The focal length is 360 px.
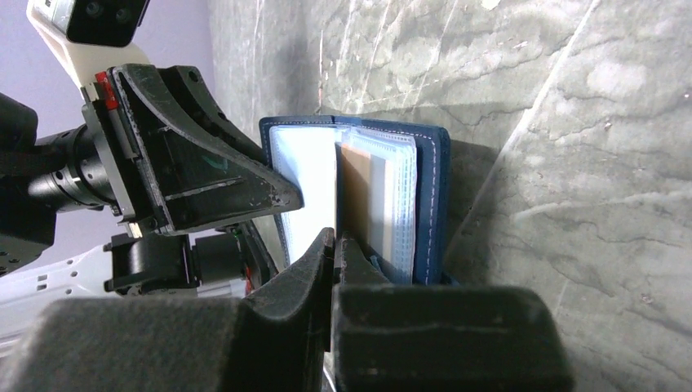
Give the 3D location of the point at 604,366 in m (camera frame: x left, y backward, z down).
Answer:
(-0.056, -0.077, 0.038)

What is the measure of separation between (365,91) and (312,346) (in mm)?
117

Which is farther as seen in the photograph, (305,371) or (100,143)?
(100,143)

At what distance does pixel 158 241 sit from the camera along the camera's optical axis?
40.5 centimetres

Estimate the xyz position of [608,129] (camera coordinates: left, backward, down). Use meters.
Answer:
(-0.052, -0.071, -0.013)

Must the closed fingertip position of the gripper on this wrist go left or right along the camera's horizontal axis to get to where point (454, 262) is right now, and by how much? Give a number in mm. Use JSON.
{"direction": "right", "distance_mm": 40}

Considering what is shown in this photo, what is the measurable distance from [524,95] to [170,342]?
0.292 feet

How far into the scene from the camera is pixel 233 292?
1.469ft

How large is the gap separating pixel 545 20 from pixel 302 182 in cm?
14.3

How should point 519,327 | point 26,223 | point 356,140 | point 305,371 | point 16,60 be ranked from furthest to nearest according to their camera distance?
point 16,60
point 26,223
point 356,140
point 305,371
point 519,327

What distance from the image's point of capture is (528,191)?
3.50 inches

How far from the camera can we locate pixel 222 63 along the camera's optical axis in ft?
1.696

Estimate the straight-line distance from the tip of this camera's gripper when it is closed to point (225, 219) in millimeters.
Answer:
92

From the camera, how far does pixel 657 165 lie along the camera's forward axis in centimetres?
6.4

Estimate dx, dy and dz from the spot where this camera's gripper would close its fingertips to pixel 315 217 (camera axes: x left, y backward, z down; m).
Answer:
(0.015, -0.049, -0.006)

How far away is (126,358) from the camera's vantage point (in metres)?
0.030

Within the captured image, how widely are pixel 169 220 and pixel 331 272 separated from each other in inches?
5.63

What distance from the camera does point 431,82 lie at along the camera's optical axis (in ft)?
0.383

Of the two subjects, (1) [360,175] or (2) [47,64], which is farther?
(2) [47,64]

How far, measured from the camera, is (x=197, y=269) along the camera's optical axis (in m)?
0.421

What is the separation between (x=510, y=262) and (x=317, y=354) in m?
0.058

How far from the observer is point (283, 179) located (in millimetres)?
204

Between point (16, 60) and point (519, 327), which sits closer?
point (519, 327)

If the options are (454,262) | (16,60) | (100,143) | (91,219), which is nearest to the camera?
(454,262)

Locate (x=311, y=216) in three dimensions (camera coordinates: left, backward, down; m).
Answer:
(0.023, -0.201, 0.012)

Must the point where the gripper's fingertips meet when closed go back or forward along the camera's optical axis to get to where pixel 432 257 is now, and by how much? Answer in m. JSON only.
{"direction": "back", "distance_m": 0.046}

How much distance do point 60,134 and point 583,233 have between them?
302 millimetres
